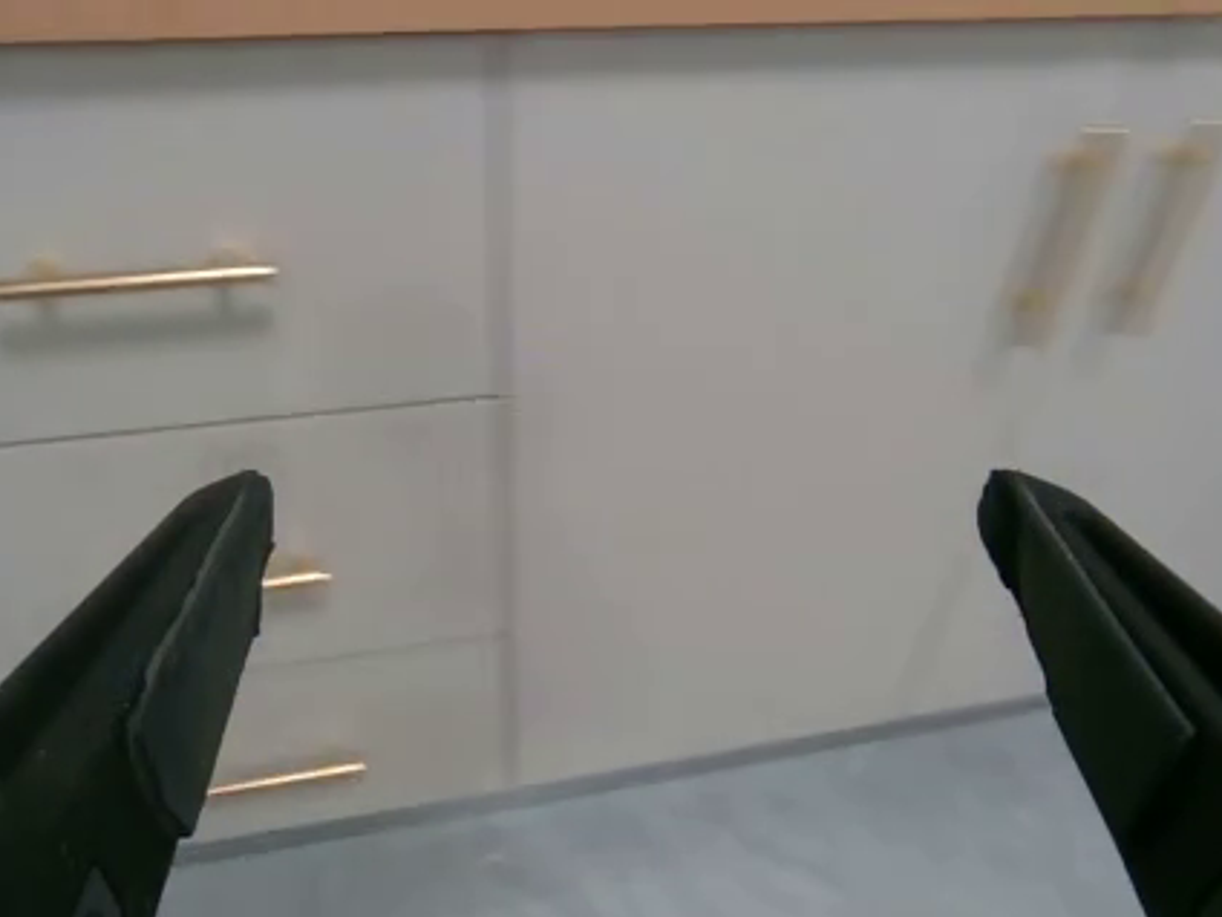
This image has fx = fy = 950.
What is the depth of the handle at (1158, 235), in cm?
67.5
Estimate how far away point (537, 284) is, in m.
0.596
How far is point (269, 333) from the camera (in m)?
0.568
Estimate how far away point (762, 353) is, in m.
0.678
